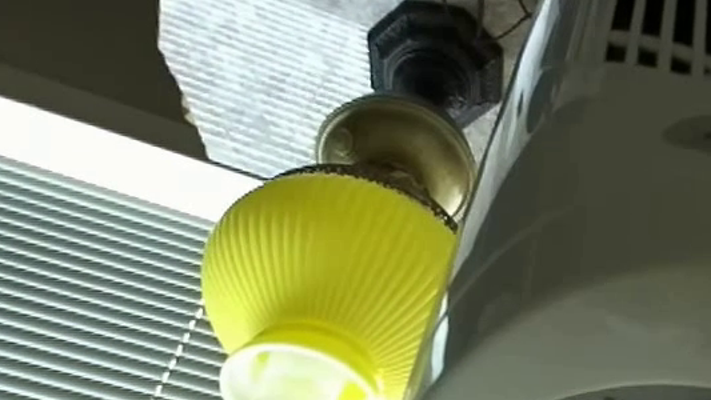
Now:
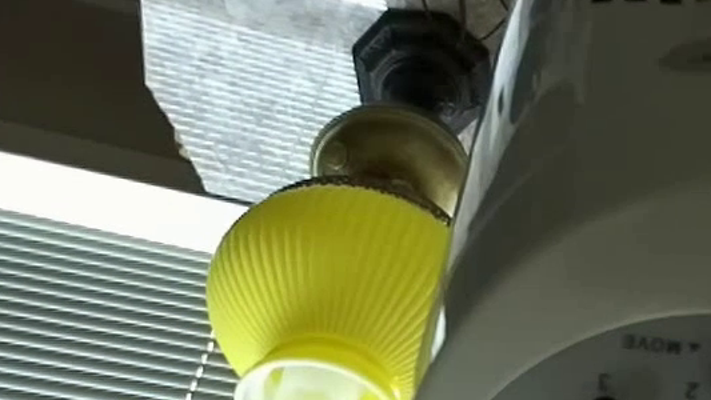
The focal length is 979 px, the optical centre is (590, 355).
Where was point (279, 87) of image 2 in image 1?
[291, 65]
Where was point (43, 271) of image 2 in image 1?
[38, 222]
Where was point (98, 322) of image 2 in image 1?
[88, 278]
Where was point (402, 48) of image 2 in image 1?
[417, 39]
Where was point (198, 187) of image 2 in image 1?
[201, 153]
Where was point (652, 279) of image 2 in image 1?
[635, 348]
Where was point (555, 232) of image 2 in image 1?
[548, 296]
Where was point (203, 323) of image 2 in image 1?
[194, 289]
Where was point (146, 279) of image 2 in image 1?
[140, 240]
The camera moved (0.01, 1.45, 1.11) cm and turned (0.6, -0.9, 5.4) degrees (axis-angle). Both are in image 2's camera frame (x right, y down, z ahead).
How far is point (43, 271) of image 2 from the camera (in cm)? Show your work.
Match in image 1: (38, 222)
Lens distortion: small
Without the rotation = (38, 222) rotated by (-0.6, 0.9, -5.4) degrees = (49, 285)
Parallax in y = 285 − 271 = 14 px
Pixels from centre = 285 − 355 = -70 px
Depth = (focal length × move down − pixels from centre × move ahead) / parallax = (979 × 1.45 − (-70) × 1.11) / 14 = (1419.55 − (-77.7)) / 14 = 1497.25 / 14 = 106.9 cm
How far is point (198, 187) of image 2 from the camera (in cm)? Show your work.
Match in image 1: (201, 153)
Lens distortion: small
Without the rotation = (201, 153) rotated by (-0.6, 0.9, -5.4) degrees = (203, 201)
Parallax in y = 201 − 187 = 14 px
Pixels from centre = 201 − 355 = -154 px
Depth = (focal length × move down − pixels from centre × move ahead) / parallax = (979 × 1.45 − (-154) × 1.11) / 14 = (1419.55 − (-170.94)) / 14 = 1590.49 / 14 = 113.6 cm
